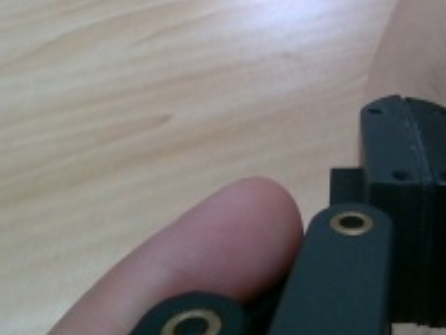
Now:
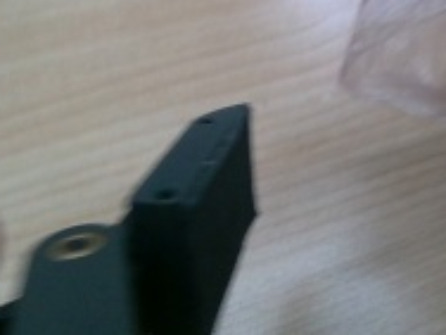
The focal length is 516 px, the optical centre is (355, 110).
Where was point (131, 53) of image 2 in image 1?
out of view
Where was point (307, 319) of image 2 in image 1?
out of view
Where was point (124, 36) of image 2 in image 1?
out of view
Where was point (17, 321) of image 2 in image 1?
on the gripper
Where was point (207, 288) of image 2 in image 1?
on the gripper
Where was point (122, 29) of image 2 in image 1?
out of view
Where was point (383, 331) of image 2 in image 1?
out of view
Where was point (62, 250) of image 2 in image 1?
on the gripper
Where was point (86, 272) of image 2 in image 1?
on the gripper
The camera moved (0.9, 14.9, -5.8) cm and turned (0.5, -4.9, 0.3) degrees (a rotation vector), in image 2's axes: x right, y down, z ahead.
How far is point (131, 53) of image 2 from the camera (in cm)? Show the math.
In image 1: out of view, so can't triangulate
Depth ≈ 18.2 cm
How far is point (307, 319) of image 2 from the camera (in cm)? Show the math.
In image 1: out of view, so can't triangulate
Depth ≈ 12.6 cm
